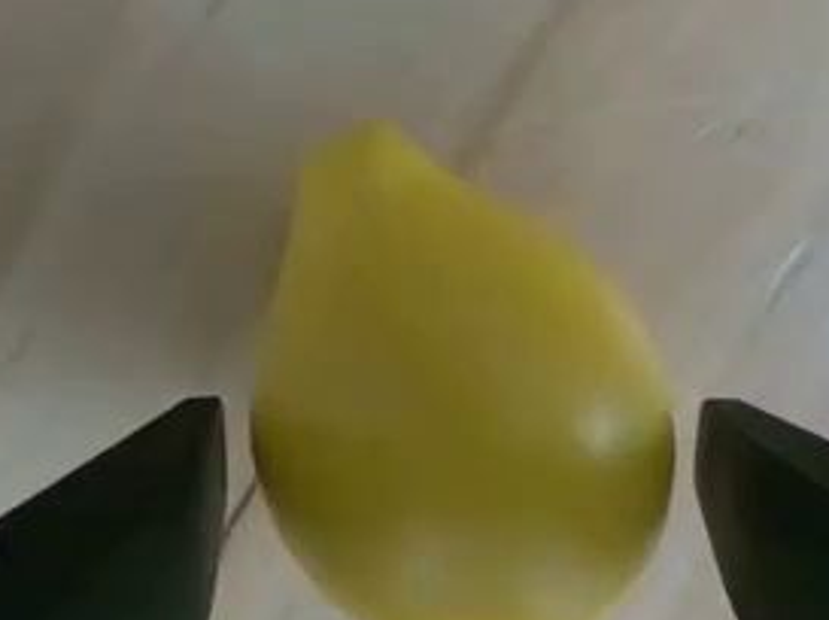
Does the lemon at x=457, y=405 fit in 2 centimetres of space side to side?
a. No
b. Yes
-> a
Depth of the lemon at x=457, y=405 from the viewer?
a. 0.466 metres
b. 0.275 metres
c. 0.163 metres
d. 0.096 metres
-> d
